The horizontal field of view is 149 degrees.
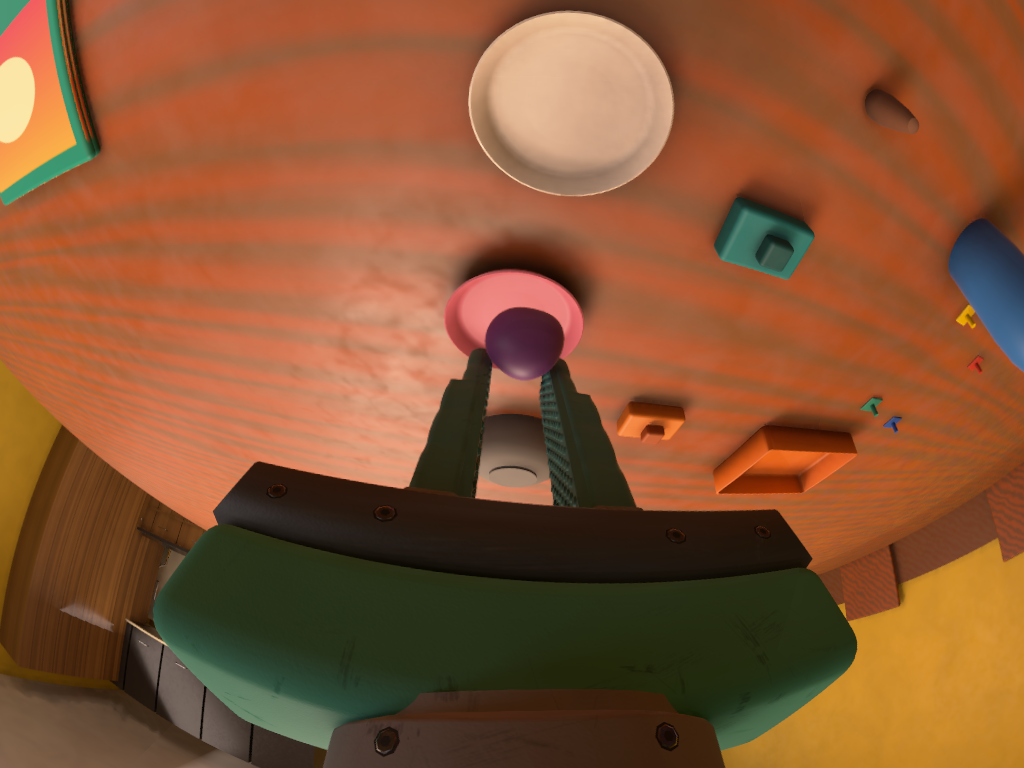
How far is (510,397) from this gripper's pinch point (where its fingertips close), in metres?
0.170

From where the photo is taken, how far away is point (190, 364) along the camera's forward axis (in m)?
0.371

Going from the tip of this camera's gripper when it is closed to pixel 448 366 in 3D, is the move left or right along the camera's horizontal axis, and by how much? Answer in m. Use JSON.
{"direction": "left", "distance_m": 0.059}

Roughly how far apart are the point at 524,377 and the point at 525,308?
1.27 inches

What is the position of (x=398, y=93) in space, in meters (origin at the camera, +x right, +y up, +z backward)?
(-0.060, 0.154, -0.163)

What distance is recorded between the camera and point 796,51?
0.371 ft

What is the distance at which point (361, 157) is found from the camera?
19.3 cm

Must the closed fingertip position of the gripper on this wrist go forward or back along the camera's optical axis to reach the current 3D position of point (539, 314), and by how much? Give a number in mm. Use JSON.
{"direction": "back", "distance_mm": 31}

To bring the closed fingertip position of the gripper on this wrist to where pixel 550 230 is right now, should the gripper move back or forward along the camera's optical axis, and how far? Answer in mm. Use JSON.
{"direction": "forward", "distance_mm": 23}

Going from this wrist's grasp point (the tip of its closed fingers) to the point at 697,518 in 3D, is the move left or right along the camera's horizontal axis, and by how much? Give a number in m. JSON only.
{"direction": "right", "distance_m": 0.039}

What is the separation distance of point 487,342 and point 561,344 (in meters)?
0.034

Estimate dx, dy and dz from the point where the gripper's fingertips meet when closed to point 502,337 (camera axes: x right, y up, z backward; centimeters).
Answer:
(-0.7, 1.5, 3.5)

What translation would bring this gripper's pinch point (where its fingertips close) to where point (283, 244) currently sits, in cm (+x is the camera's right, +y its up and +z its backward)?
(-17.1, 9.7, -3.5)

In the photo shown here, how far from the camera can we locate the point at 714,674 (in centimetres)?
4.2

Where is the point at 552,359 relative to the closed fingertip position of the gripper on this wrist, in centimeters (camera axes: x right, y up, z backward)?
(1.6, 0.6, 3.3)

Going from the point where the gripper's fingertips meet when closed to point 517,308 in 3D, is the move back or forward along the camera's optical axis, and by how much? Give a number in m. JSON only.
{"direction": "back", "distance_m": 0.028}

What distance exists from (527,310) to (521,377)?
0.102ft

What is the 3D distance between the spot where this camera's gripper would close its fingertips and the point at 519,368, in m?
0.034

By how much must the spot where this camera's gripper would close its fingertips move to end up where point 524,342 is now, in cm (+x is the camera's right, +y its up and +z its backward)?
(0.3, 1.3, 3.7)

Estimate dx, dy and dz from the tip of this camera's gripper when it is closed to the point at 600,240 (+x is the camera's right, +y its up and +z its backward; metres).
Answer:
(0.054, 0.086, -0.026)
